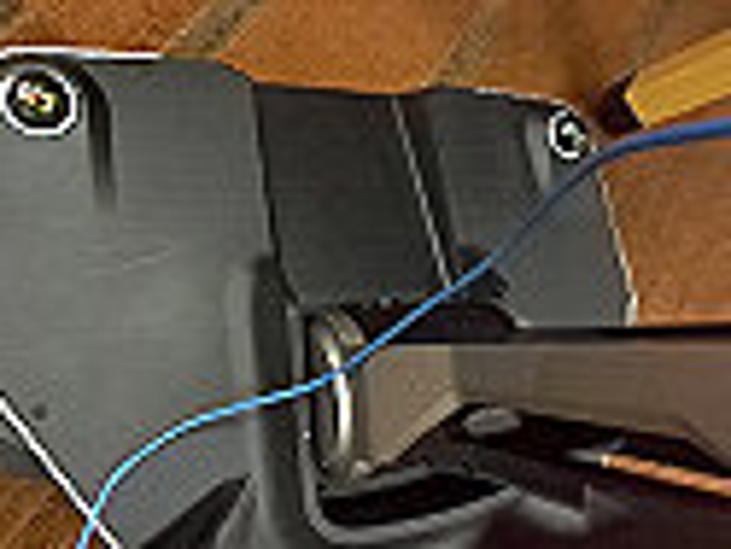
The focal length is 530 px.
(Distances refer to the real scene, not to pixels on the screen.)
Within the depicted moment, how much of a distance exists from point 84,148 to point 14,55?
8.6 centimetres

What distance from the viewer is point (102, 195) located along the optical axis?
404 mm

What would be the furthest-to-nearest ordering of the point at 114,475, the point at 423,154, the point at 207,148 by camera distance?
the point at 423,154 → the point at 207,148 → the point at 114,475

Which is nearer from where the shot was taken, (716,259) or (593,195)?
(593,195)

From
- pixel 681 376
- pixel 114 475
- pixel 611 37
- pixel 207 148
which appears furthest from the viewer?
pixel 611 37

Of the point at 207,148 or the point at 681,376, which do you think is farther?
the point at 207,148

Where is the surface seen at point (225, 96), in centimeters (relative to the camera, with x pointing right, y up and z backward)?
(-12.4, 15.7, -46.1)

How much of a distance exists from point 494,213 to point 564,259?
10.5 centimetres

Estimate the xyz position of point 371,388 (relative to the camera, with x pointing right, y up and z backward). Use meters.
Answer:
(0.003, -0.073, -0.341)

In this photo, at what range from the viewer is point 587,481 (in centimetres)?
22.2

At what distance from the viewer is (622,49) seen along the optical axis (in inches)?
45.80

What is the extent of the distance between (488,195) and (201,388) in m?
0.357

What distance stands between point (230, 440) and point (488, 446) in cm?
19.7

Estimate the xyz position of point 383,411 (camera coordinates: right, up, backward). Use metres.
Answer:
(0.011, -0.086, -0.335)

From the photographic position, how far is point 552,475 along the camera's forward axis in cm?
24.2

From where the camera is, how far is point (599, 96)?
1.114m

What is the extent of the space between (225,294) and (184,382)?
0.074 metres

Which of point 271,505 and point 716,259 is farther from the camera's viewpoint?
point 716,259

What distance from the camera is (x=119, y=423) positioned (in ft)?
1.219

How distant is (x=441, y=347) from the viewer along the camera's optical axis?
0.974ft

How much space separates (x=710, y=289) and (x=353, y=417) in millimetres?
1103

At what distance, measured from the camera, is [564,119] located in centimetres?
63.7

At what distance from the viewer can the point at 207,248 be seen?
42.4 centimetres
